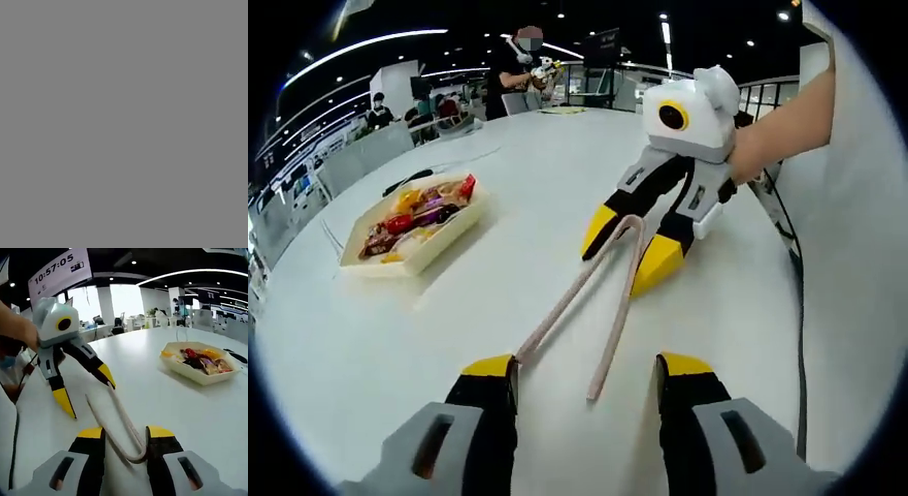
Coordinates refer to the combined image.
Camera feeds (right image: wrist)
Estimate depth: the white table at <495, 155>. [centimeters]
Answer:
About 42.1 centimeters.
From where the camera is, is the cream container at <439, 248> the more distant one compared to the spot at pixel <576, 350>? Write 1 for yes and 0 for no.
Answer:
1
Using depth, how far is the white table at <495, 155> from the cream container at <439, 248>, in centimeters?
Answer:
About 33.7 centimeters apart.
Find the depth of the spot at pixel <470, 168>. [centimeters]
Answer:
Around 36.2 centimeters.
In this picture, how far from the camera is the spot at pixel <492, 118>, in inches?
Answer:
It's about 46.6 inches away.
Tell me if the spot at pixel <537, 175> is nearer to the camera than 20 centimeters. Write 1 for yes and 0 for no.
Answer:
0
